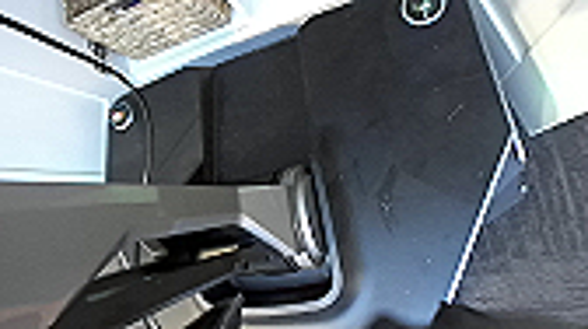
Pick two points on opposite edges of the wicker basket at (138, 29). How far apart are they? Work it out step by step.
Physical size: about 29.1 cm
Endpoints: (75, 29), (211, 29)
Size in pixels = 211 - 75 = 136 px
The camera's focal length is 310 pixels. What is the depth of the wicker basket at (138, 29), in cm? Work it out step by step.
Distance from the camera = focal length * physical size / size in pixels = 310 * 29.1 / 136 = 66.3 cm
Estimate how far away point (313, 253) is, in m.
0.340
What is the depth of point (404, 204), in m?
0.371
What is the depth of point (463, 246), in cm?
34.0
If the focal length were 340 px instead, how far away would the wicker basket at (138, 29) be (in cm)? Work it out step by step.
Distance from the camera = focal length * physical size / size in pixels = 340 * 29.1 / 136 = 72.8 cm
